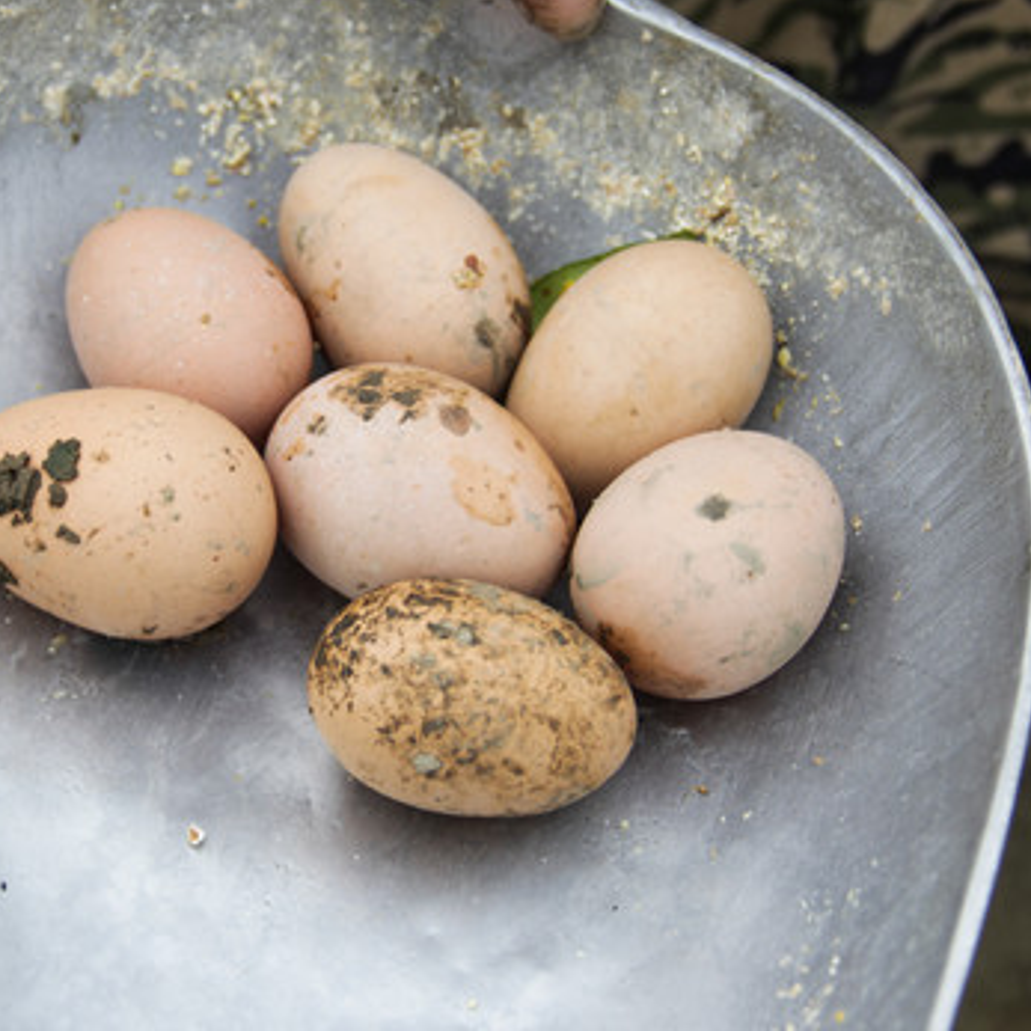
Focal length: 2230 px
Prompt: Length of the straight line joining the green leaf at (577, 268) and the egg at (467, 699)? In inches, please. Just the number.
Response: 4.0

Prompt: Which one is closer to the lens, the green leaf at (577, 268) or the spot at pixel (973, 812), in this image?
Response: spot at pixel (973, 812)

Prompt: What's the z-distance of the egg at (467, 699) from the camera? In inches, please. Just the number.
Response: 14.1

